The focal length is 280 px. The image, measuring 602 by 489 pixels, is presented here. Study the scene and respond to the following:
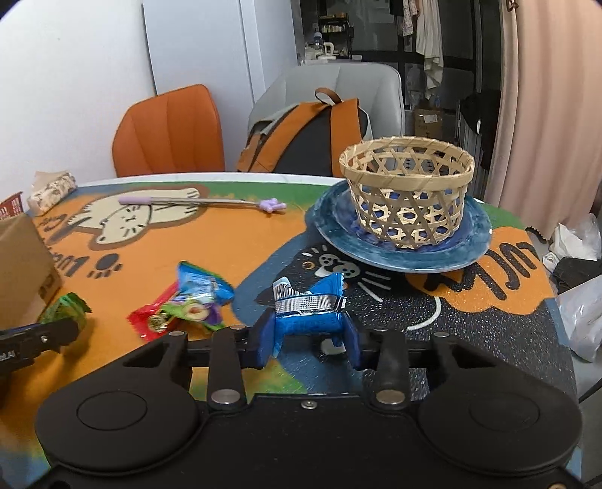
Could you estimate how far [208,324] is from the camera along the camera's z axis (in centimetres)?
17.3

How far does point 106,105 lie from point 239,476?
1.229 metres

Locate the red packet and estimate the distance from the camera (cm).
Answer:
(150,316), 17.7 cm

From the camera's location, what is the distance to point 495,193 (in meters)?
1.203

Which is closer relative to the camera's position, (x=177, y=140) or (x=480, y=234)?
(x=480, y=234)

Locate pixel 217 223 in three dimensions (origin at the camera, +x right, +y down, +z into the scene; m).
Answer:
(-0.103, -0.028, 0.309)

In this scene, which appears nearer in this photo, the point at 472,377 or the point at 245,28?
the point at 472,377

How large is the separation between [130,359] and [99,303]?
213mm

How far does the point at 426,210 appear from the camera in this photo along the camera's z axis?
7.24 inches

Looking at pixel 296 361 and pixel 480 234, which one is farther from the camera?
pixel 480 234

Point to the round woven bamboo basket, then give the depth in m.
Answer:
(406,196), 0.179 m

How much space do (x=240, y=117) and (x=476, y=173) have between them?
128.0cm

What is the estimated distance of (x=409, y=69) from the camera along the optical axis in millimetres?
2370

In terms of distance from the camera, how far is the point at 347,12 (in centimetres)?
217.5

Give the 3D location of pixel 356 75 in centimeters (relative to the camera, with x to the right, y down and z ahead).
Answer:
(12.6, -45.4, 63.4)

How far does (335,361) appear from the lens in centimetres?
16.5

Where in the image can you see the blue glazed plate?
[470, 248]

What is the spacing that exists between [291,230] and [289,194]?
0.262ft

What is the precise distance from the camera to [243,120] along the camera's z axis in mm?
974

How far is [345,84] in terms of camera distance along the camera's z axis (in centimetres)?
65.5
